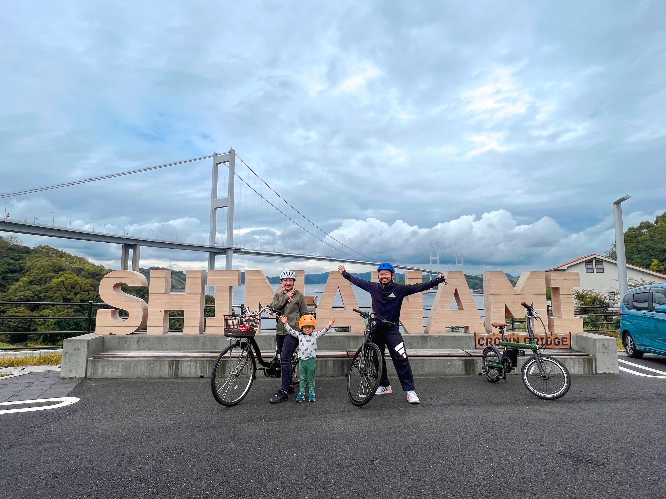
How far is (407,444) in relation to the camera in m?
3.32

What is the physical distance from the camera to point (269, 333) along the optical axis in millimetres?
7523

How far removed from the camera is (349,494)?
2.53 meters

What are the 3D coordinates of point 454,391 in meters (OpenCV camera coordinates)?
(1.62, 1.89, 5.06)

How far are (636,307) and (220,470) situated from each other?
874 cm

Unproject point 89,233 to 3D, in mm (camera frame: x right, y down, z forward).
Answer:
(-25000, -1676, 39031)

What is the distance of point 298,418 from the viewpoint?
4.00 m

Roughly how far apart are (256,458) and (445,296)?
16.3 ft

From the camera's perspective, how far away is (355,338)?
7148 millimetres

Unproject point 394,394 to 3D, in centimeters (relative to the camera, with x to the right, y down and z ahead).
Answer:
(79, 187, 488)

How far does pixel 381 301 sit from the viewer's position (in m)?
4.82

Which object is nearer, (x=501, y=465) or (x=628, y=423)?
(x=501, y=465)

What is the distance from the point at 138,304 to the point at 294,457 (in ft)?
16.3

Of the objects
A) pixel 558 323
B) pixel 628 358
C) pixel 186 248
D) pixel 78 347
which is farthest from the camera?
pixel 186 248

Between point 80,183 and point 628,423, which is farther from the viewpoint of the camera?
point 80,183

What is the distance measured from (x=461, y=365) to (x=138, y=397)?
462 cm

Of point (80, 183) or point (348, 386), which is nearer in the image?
point (348, 386)

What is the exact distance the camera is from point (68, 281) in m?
28.4

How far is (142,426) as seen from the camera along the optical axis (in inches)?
149

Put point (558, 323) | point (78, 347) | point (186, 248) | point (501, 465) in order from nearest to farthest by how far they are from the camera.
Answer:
1. point (501, 465)
2. point (78, 347)
3. point (558, 323)
4. point (186, 248)

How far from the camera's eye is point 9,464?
9.77 feet

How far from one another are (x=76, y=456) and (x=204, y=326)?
4482 millimetres

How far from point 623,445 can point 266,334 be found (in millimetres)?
5434
